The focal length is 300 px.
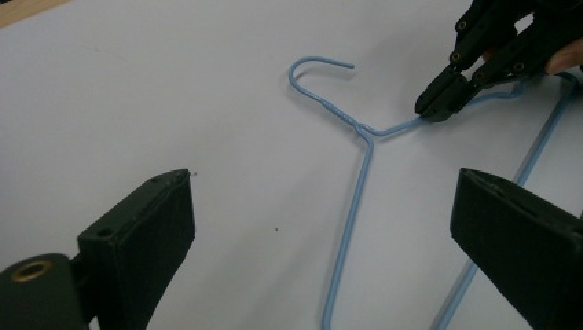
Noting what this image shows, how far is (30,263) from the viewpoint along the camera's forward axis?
61mm

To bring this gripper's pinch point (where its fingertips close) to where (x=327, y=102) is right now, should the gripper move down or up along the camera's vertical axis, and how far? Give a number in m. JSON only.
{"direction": "up", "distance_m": 0.061}

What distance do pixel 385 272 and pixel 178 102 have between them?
20.6cm

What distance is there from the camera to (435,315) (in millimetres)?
168

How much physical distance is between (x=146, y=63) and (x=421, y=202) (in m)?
0.27

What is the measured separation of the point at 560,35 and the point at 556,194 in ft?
0.36

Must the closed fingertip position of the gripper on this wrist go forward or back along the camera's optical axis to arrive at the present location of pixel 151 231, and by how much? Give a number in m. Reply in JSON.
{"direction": "back", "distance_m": 0.043}

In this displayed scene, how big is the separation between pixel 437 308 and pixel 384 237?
4.9cm

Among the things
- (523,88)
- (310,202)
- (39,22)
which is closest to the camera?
(310,202)

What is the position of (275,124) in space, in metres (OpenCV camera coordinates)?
(-0.013, -0.033, 0.241)

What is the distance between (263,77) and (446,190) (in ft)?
0.58

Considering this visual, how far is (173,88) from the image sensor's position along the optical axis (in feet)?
0.85

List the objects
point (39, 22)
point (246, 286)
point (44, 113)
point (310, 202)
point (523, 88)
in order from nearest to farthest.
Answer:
point (246, 286)
point (310, 202)
point (44, 113)
point (523, 88)
point (39, 22)

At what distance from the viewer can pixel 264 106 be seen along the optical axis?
0.25 metres

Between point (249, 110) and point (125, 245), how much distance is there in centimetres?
19.7

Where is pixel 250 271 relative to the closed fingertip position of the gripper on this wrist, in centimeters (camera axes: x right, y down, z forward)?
(-3.4, 5.6, 6.5)

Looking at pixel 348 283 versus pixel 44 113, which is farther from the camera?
pixel 44 113

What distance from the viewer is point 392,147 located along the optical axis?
9.10 inches

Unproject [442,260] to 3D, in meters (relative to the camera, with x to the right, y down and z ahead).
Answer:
(0.094, 0.059, 0.185)

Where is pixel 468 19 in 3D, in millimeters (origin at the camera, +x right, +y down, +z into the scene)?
(128, -105, 214)

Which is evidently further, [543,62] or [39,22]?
[39,22]

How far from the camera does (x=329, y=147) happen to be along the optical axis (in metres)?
0.23

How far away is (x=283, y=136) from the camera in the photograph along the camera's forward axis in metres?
0.23

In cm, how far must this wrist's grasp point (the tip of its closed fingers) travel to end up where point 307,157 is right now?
11.2

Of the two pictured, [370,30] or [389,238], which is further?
[370,30]

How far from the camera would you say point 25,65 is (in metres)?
0.27

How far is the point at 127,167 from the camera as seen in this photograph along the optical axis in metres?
0.21
